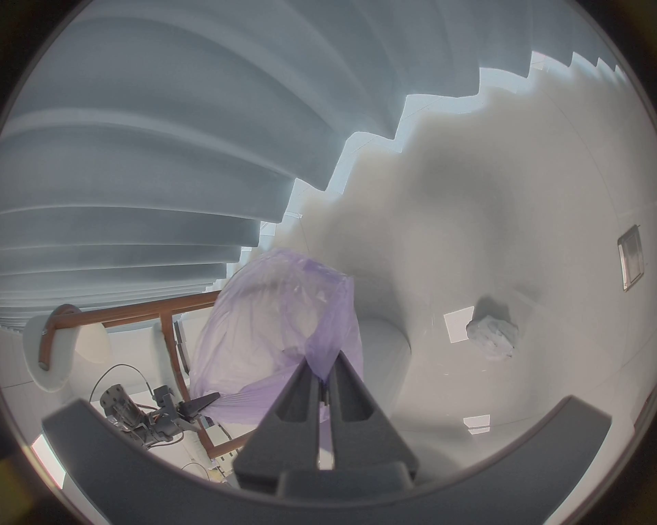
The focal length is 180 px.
(1) From the viewpoint of this shot, is the spot at pixel 347,198 under 31 cm away? Yes or no?
Solution: no
(2) i need the depth for the spot at pixel 353,170
Tell me briefly.
Solution: The distance between the lens and the spot at pixel 353,170 is 42.5 cm.
(3) camera to the spot at pixel 218,187 distance pls
Tell me briefly.
Solution: Seen from the camera, the spot at pixel 218,187 lies at a depth of 35.7 cm.
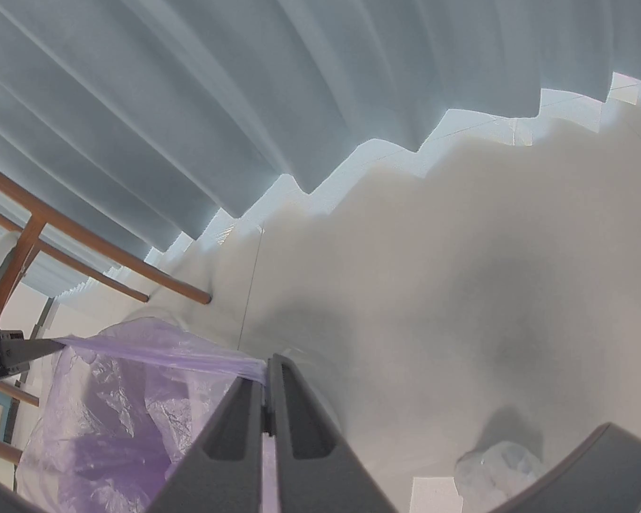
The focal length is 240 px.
(4) From the viewpoint of this shot, is the spot at pixel 169,43 under 10 cm away? Yes or no?
Solution: no
(5) i need the depth for the spot at pixel 457,330
Tell me briefly.
Solution: The distance between the lens and the spot at pixel 457,330 is 27.7 cm.
(6) camera to the spot at pixel 347,200 distance pls
Tell me briefly.
Solution: Seen from the camera, the spot at pixel 347,200 lies at a depth of 44.5 cm.
